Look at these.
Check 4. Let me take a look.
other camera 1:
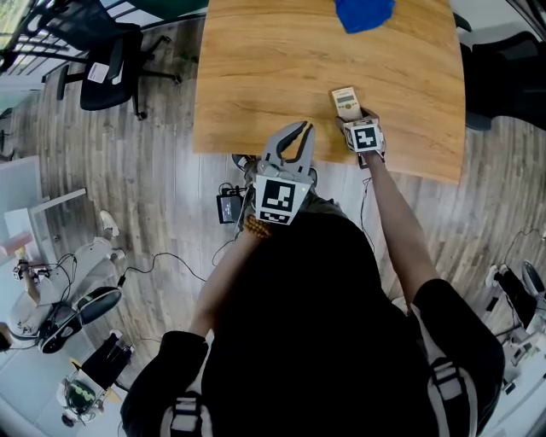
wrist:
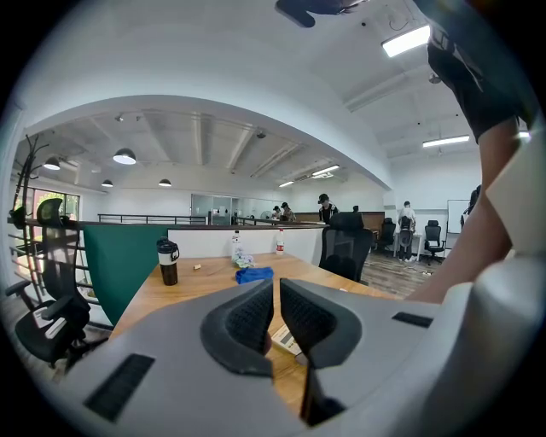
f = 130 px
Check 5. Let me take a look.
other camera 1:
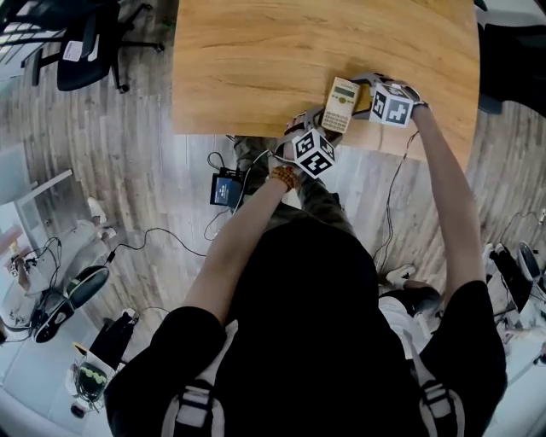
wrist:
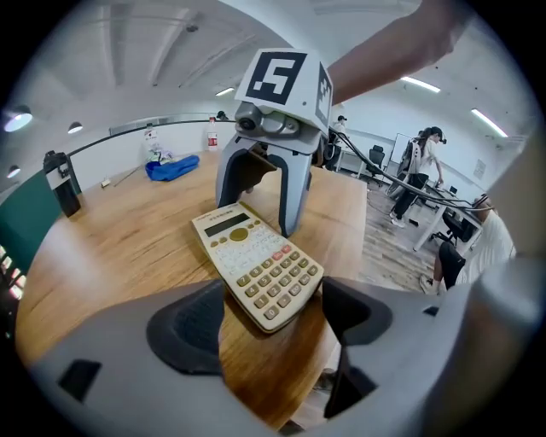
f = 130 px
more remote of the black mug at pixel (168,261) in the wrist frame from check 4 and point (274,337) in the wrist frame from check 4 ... The black mug at pixel (168,261) in the wrist frame from check 4.
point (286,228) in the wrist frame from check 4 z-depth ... 1.2 m.
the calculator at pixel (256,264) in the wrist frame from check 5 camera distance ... 0.1 m.
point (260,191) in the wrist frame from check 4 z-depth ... 5.7 m.
